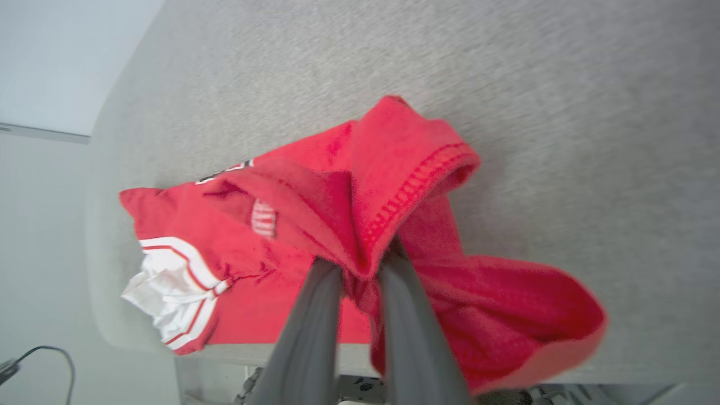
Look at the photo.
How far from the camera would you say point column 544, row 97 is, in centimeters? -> 12.5 cm.
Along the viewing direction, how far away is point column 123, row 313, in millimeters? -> 449 mm.
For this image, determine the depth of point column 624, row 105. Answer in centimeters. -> 11.0 cm.
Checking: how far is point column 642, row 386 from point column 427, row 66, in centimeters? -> 18.6 cm.
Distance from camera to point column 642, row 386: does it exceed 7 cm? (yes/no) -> Yes.
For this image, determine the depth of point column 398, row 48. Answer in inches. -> 6.4 in.
